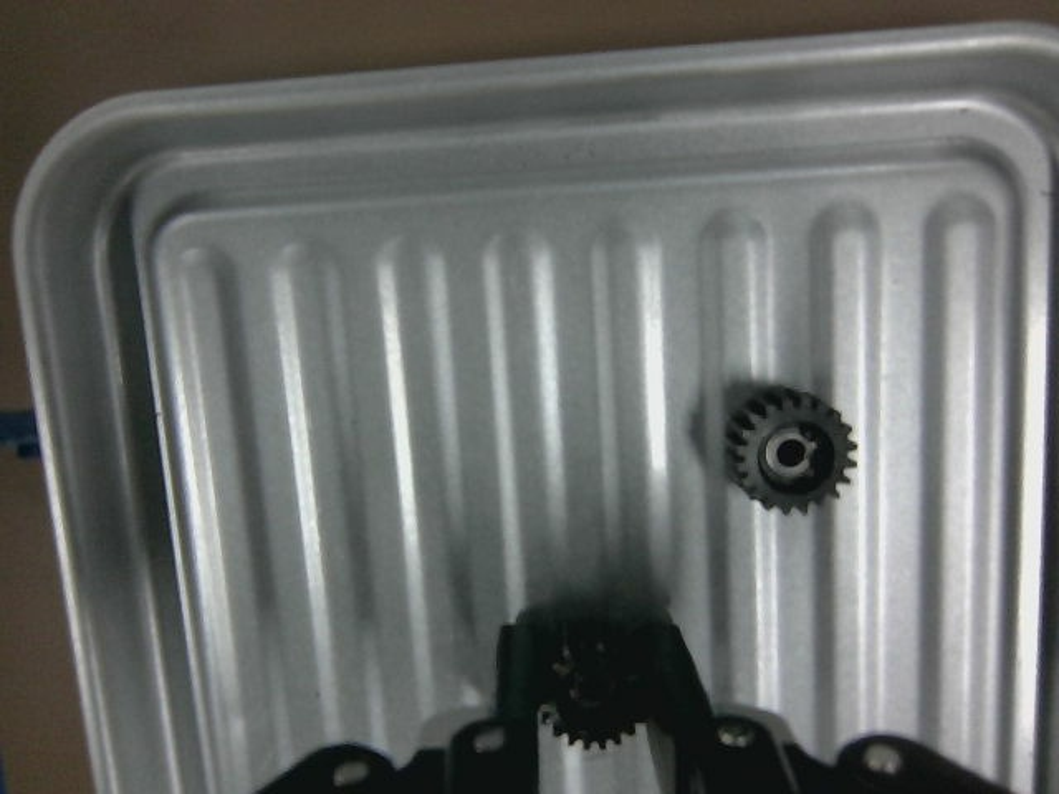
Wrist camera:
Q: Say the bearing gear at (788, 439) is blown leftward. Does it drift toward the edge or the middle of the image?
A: the middle
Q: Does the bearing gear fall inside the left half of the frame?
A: no
